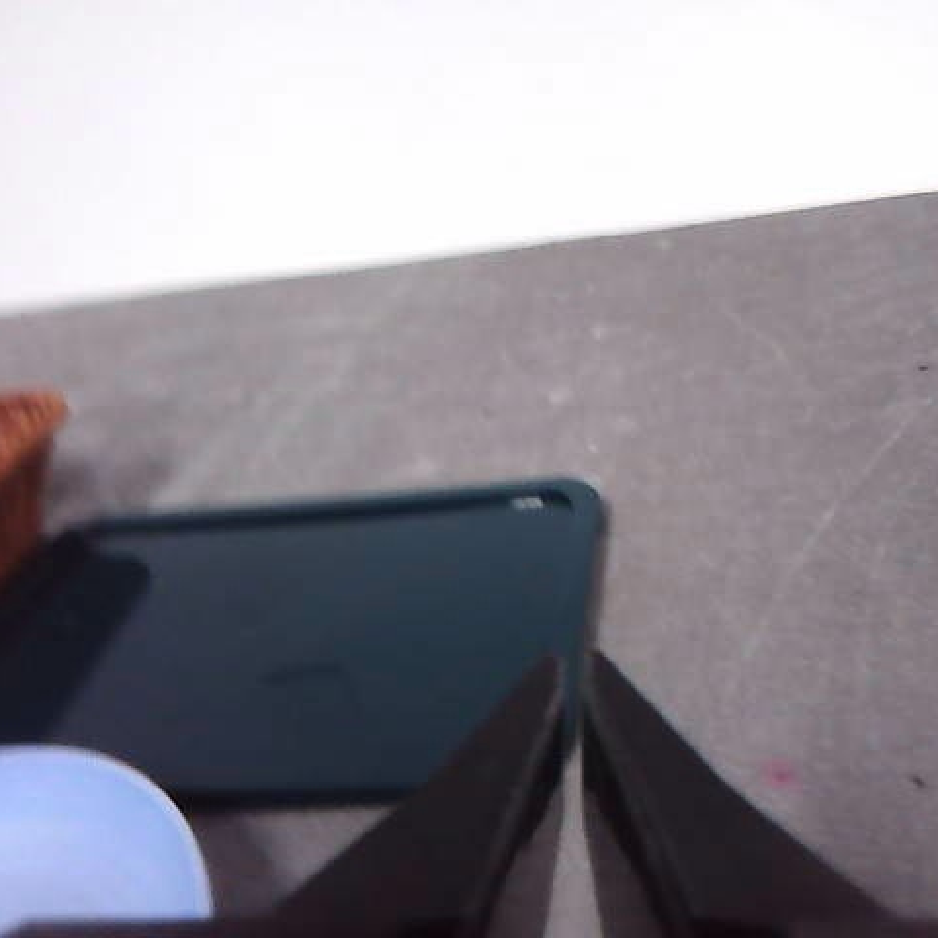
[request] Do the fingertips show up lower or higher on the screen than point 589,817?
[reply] higher
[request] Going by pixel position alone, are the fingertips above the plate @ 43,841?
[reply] yes
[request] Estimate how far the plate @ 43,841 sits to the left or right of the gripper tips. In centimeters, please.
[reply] 16.7 left
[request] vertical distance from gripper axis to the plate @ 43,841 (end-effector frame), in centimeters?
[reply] 14.0 down
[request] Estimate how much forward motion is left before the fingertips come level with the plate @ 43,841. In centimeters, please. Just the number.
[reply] 11.4
